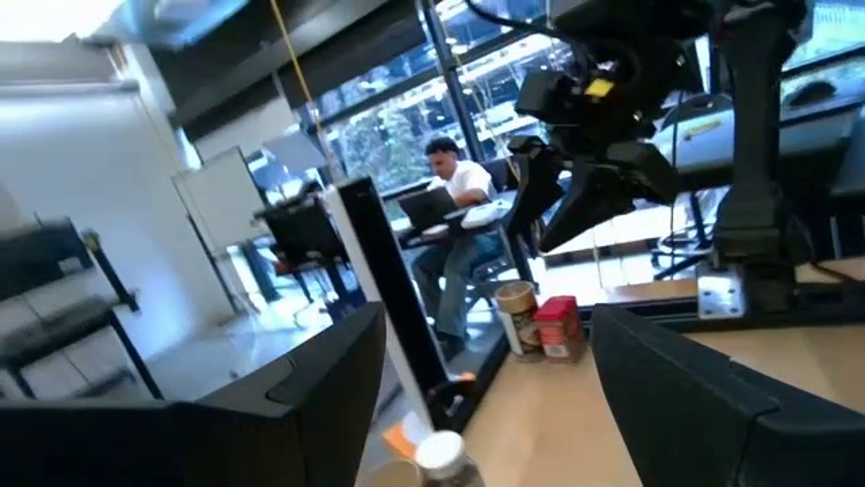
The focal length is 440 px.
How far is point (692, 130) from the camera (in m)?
1.109
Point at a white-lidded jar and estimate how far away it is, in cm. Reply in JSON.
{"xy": [446, 464], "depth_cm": 36.8}
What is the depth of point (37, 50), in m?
3.217
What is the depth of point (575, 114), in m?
0.346
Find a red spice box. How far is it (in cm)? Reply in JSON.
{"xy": [557, 317], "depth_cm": 60.7}
